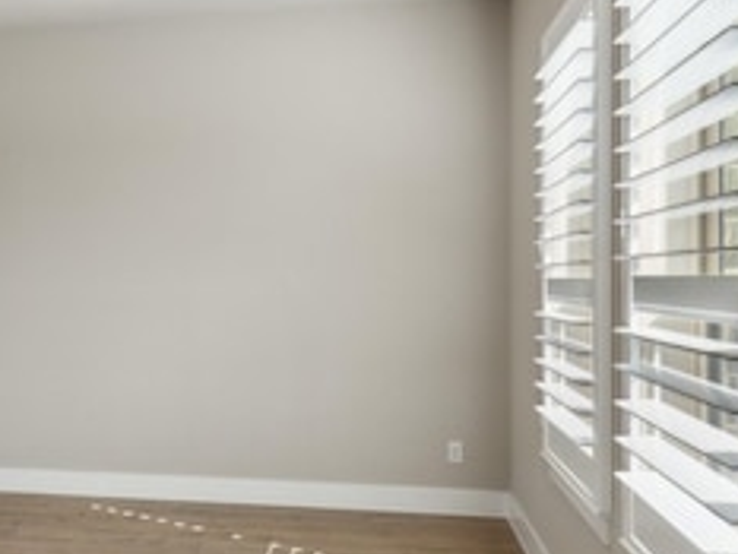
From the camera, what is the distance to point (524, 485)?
4.45 m

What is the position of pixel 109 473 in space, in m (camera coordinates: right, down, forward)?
(-1.61, 1.20, 4.93)

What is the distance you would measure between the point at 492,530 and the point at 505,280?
4.51 ft

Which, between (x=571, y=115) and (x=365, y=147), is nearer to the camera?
(x=571, y=115)

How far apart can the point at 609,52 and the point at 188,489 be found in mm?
3448

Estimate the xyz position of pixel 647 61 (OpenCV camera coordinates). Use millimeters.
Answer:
(658, -529, 2224)

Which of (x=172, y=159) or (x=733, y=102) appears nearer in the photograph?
(x=733, y=102)

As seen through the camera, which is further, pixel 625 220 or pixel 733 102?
pixel 625 220

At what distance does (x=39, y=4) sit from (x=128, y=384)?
2.28 m

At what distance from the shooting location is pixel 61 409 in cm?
496

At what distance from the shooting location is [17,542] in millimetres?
4029

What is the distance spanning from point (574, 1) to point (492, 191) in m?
1.93

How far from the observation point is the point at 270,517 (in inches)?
184

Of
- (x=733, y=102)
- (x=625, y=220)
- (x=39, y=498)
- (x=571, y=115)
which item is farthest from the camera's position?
(x=39, y=498)

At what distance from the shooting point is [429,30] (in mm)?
4928

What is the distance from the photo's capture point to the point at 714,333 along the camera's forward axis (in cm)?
232

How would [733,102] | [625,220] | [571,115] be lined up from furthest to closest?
[571,115]
[625,220]
[733,102]

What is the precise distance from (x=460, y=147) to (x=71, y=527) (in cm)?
303

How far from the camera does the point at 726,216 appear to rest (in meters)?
2.42

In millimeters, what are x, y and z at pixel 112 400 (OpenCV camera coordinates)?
(-1594, 760, 4952)

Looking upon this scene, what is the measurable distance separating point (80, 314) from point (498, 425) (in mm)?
2569

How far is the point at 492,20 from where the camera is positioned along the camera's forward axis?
194 inches

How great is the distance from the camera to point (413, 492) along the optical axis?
4930 millimetres
